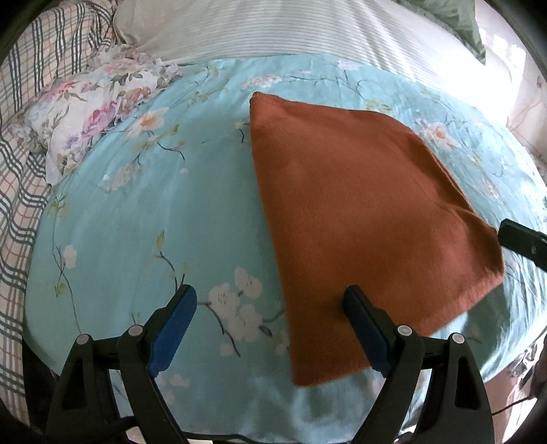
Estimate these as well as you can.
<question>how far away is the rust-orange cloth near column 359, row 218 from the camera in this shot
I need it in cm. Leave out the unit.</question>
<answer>14.6</answer>
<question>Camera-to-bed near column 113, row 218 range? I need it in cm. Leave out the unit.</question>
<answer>20.1</answer>
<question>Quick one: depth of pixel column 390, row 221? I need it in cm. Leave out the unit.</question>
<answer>14.6</answer>
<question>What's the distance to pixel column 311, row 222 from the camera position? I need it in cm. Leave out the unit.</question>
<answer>14.3</answer>
